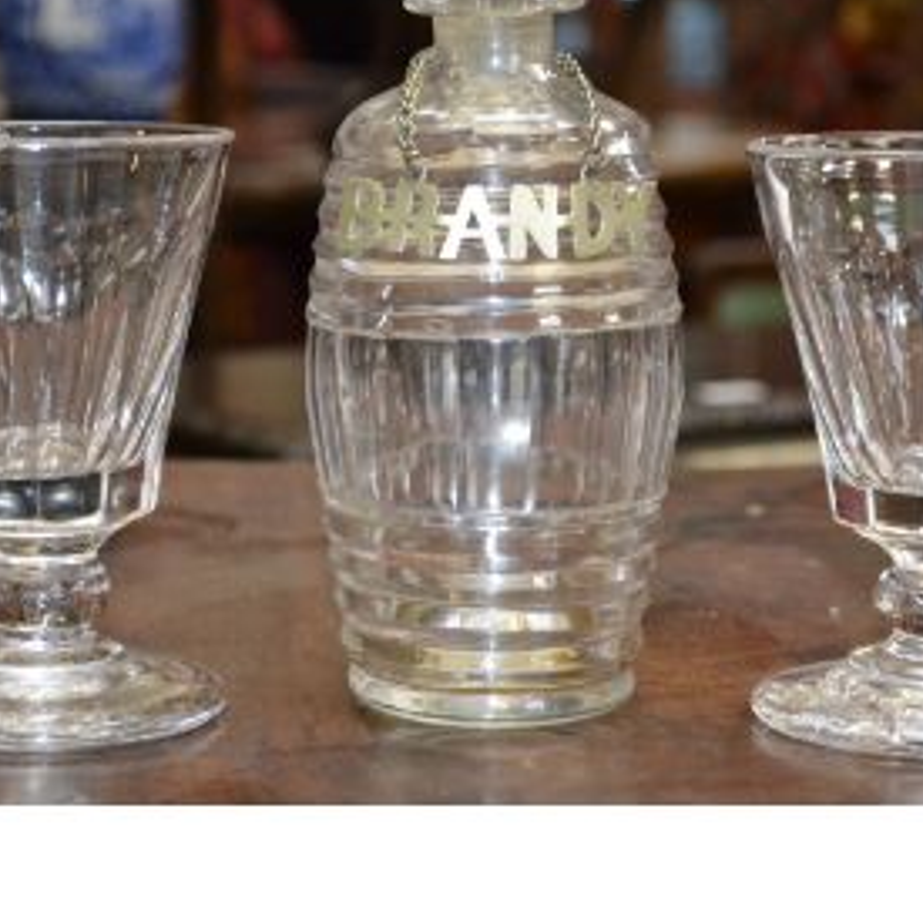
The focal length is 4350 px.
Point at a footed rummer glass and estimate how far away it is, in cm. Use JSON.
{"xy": [35, 401], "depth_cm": 99.6}
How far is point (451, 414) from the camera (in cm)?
100.2
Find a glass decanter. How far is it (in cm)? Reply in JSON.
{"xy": [491, 337], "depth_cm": 99.7}
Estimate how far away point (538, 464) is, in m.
1.008
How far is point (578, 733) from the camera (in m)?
0.985
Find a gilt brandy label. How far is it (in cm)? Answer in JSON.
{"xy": [495, 219], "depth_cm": 99.3}
